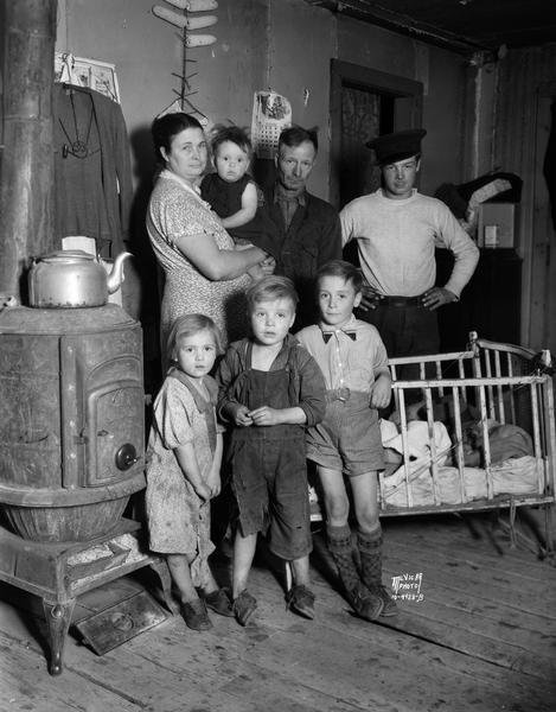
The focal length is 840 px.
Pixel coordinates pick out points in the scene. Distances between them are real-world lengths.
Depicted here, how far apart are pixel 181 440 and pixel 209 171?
2.09 meters

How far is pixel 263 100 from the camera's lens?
4.93m

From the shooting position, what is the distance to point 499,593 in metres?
3.39

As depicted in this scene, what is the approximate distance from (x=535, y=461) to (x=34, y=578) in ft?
7.15

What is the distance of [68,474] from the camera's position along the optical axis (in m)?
2.74

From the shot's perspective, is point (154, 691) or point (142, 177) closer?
point (154, 691)

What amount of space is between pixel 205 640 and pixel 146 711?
1.56 feet

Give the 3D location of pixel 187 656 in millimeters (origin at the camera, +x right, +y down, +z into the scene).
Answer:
(-308, 1027, 2881)

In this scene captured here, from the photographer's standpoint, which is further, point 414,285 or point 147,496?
point 414,285

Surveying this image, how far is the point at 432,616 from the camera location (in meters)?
3.20

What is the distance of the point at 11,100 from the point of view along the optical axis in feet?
10.0

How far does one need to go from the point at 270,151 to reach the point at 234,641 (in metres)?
2.95

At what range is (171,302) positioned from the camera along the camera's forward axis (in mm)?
3318

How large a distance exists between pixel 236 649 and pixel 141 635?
360mm

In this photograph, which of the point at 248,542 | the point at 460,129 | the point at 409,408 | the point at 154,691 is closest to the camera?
the point at 154,691

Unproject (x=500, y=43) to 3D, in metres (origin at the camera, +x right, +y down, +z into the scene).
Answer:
(1.78, -2.50, 6.75)

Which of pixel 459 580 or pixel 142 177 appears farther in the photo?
pixel 142 177

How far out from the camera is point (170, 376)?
3031 mm

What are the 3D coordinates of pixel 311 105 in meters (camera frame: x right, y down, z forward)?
(0.21, -1.58, 5.32)

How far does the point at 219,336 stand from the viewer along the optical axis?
126 inches

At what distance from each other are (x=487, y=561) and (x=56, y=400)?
207 centimetres

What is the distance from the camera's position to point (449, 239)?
457 cm

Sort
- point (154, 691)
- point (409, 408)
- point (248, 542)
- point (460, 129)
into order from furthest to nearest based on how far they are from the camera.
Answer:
point (460, 129) > point (409, 408) > point (248, 542) > point (154, 691)
